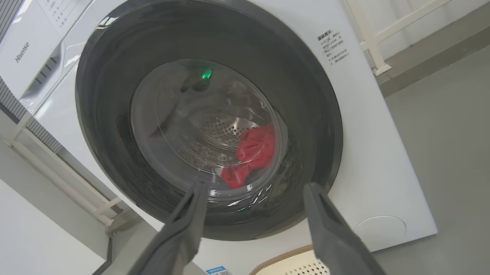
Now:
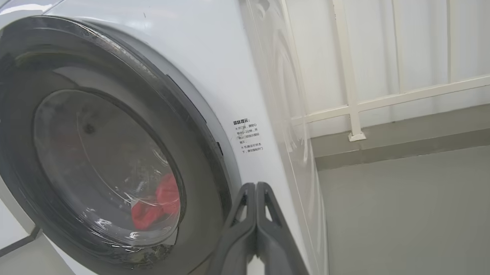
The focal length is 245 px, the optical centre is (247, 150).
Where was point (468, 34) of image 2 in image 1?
out of view
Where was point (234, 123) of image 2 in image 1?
[319, 38]
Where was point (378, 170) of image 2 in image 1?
[414, 91]
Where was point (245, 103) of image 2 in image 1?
[325, 15]
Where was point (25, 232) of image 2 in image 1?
[102, 259]
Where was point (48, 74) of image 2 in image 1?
[143, 54]
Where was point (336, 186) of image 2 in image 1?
hidden
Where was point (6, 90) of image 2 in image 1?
[102, 87]
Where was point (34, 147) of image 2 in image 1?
[131, 138]
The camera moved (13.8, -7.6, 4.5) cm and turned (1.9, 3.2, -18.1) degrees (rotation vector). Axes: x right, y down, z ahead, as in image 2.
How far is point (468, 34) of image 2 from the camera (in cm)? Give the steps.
Match in image 1: out of view, so can't triangulate
Estimated depth ≈ 85.8 cm
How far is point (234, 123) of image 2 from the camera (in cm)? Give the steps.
Match in image 1: (319, 38)
Lens distortion: small
Without the rotation = (319, 38) rotated by (-1.9, -3.2, 18.1) degrees = (333, 74)
Parallax in x = 333 - 234 = 99 px
Pixels from centre = 333 - 247 = 86 px
Depth = (focal length * move right - pixels from centre * move ahead) / parallax = (245 * 13.8 - 86 * 4.5) / 99 = (3381 - 387) / 99 = 2994 / 99 = 30.2 cm
